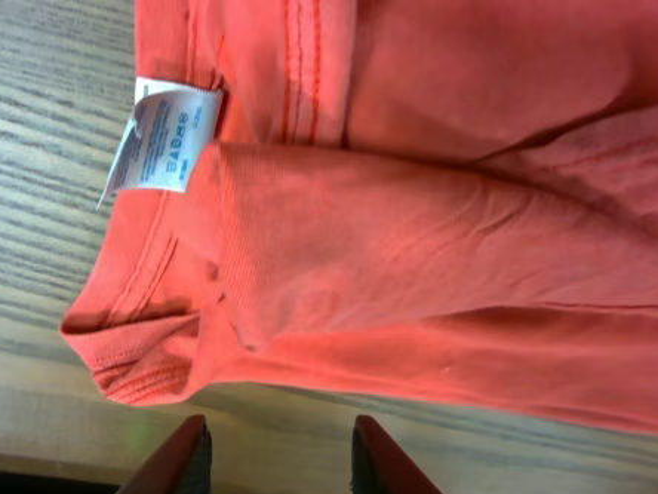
**Which side of the fingers is the white tag at column 171, row 125 on, and how far over?**
3.2 cm left

**Is the gripper going to be short of the white tag at column 171, row 125 even after moving 9.2 cm in the direction it points? Reply YES or NO.**
NO

**In the wrist-mounted camera's picture, how far above or below the tool's aim does the white tag at column 171, row 125 appear?**
4.8 cm up

